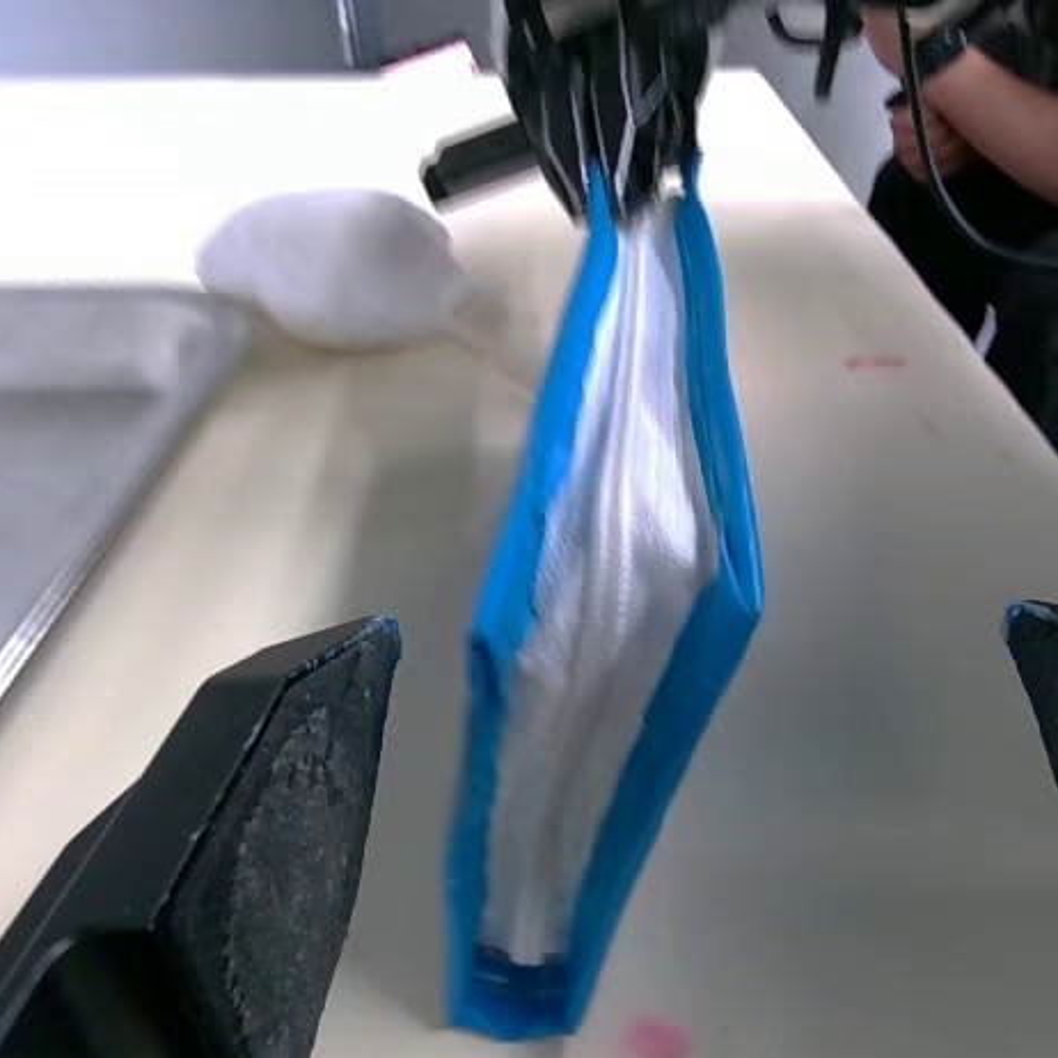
How long is the blue surgical instrument pack at its longest point, in m? Roughly is fine. Return JSON. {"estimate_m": 0.14}
How wide must the gripper open to fit around the blue surgical instrument pack, in m? Roughly is fine. Return JSON. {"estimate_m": 0.03}
